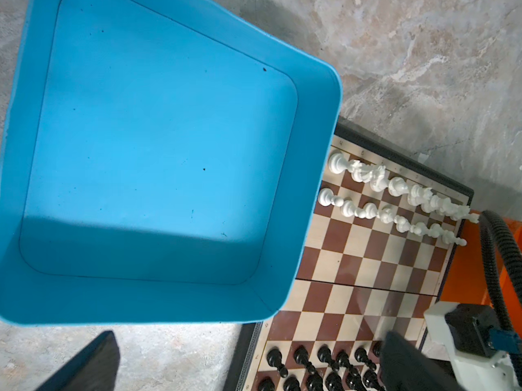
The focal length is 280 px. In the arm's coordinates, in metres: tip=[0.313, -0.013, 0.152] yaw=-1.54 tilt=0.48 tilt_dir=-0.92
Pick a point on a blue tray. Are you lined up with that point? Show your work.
Blue tray: pixel (171, 115)
Spot straight below the gripper: (176, 221)
Offset right in the image ≈ -0.001 m
Offset up in the image ≈ 0.077 m
Image right, in the arm's axes = (cos(yaw), sin(yaw)) = (cos(-1.54), sin(-1.54)) = (0.031, -1.000)
Image up, in the arm's axes = (-sin(yaw), cos(yaw)) = (1.000, 0.031)
Move = offset right × image right + offset up × image up = -0.001 × (0.031, -1.000) + 0.077 × (1.000, 0.031) = (0.077, 0.003) m
New position = tip + move = (0.313, -0.013) + (0.077, 0.003) = (0.390, -0.010) m
Distance to move = √(0.077² + 0.003²) = 0.077 m
Lined up (within 0.02 m)? 0.077 ≥ 0.02, so no
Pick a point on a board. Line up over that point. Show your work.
Board: pixel (370, 277)
Spot straight below the gripper: (176, 221)
Offset right in the image ≈ 0.210 m
Offset up in the image ≈ -0.087 m
Image right, in the arm's axes = (cos(yaw), sin(yaw)) = (cos(-1.54), sin(-1.54)) = (0.031, -1.000)
Image up, in the arm's axes = (-sin(yaw), cos(yaw)) = (1.000, 0.031)
Move = offset right × image right + offset up × image up = 0.210 × (0.031, -1.000) + (-0.087) × (1.000, 0.031) = (-0.080, -0.213) m
New position = tip + move = (0.313, -0.013) + (-0.080, -0.213) = (0.233, -0.226) m
Distance to move = √((-0.080)² + (-0.213)²) = 0.228 m
Lined up already (within 0.02 m)? 0.228 ≥ 0.02, so no
